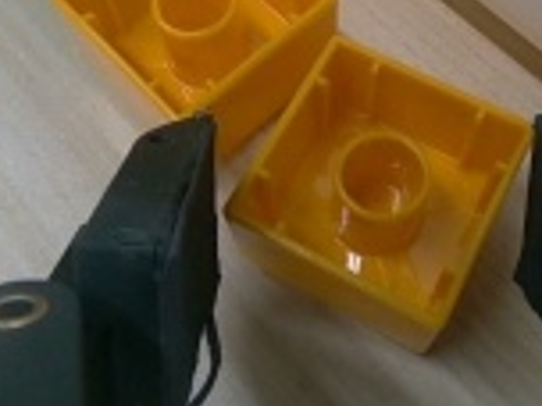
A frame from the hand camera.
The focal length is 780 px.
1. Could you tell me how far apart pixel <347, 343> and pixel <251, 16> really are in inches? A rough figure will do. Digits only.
2
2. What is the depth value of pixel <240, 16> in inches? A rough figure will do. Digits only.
5
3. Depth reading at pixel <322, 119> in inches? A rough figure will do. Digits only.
4
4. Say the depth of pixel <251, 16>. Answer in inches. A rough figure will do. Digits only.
5
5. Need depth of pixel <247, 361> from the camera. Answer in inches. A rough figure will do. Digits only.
5
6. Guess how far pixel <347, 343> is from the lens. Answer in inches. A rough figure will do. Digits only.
5
